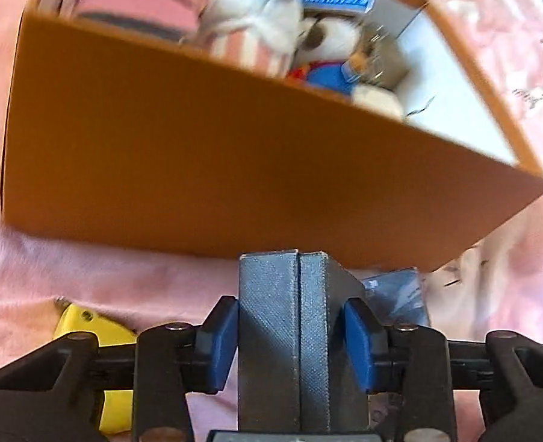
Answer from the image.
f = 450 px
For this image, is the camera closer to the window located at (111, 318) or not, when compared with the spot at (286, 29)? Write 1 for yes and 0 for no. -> window not found
nearer the camera? the open orange box located at (235, 152) or the spot at (494, 236) -> the open orange box located at (235, 152)
How much depth separates the spot at (180, 105) from the spot at (505, 81) in centimeters? -> 48.0 centimetres
Given the spot at (303, 213) and the spot at (156, 125), return the one closer to the camera. -> the spot at (156, 125)
